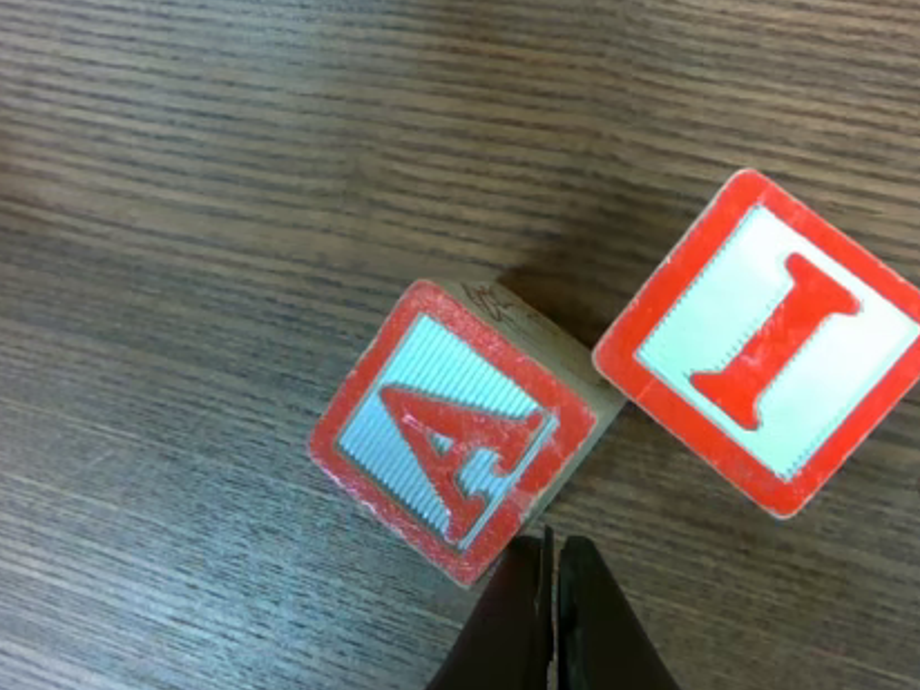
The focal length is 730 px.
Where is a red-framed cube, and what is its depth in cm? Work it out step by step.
Location: (775, 338)
Endpoints: (668, 257), (874, 426)
Size in pixels = sqrt((874 - 668)^2 + (426 - 257)^2) = 266 px
Physical size ≈ 2.9 cm
Depth = focal length * physical size / size in pixels = 730 * 2.9 / 266 = 8.0 cm
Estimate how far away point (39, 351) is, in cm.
14.5
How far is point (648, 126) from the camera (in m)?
0.115
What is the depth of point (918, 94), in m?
0.105
